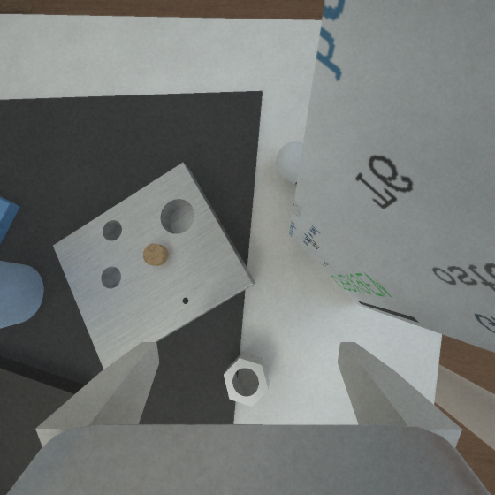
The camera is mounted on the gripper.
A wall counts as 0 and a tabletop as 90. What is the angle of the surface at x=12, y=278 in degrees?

7

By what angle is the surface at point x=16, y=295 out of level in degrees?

83

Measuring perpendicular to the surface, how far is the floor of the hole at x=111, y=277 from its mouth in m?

0.012

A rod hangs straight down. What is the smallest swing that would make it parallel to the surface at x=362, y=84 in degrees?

0

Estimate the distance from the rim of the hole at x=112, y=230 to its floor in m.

0.013

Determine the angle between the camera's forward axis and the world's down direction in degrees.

11

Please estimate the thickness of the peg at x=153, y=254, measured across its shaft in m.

0.015

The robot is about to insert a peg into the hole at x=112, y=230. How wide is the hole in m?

0.015

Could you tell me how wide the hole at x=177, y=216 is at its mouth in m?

0.025

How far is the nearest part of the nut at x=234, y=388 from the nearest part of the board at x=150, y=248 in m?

0.036

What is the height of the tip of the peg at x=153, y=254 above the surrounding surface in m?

0.006

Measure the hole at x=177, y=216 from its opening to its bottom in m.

0.015

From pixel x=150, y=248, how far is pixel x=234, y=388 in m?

0.106

